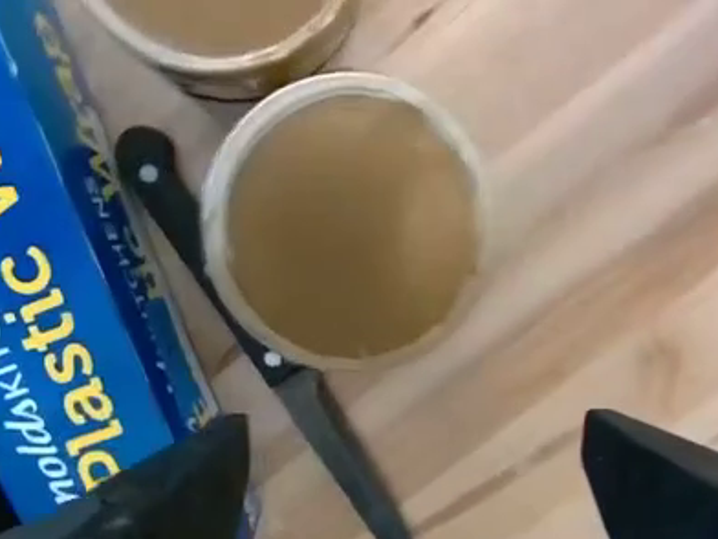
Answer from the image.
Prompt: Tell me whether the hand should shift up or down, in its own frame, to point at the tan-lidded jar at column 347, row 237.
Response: You'd move up.

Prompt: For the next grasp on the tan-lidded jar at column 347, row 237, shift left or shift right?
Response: My answer: left.

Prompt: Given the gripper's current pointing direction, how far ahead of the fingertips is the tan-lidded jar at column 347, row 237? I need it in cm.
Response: That'd be 2.1 centimeters.

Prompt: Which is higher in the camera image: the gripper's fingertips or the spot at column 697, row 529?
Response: The gripper's fingertips are higher in the camera image.

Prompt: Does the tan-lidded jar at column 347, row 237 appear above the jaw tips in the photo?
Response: Yes.

